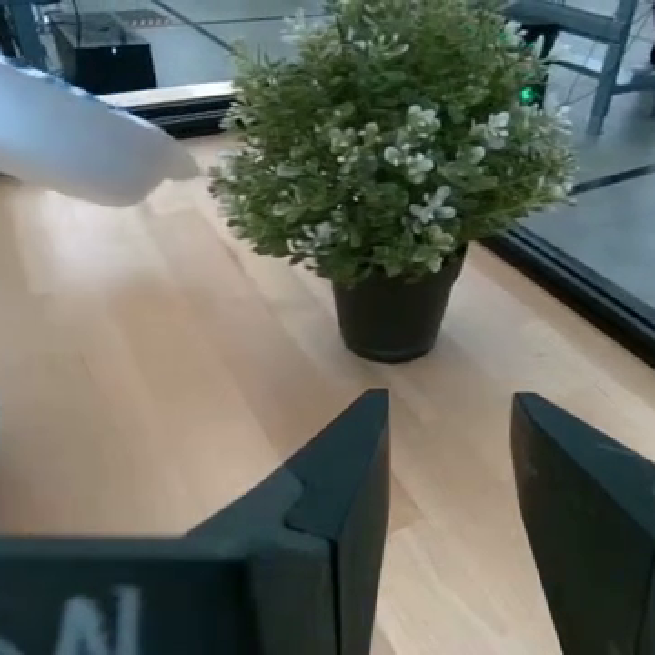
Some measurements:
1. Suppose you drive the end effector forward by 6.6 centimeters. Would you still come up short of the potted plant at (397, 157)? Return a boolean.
true
